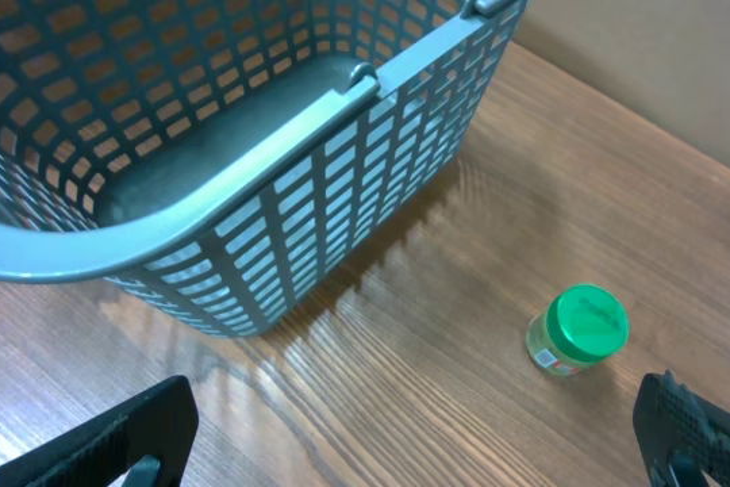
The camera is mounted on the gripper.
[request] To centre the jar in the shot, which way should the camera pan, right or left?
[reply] right
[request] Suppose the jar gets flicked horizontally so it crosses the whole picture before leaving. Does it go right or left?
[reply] left
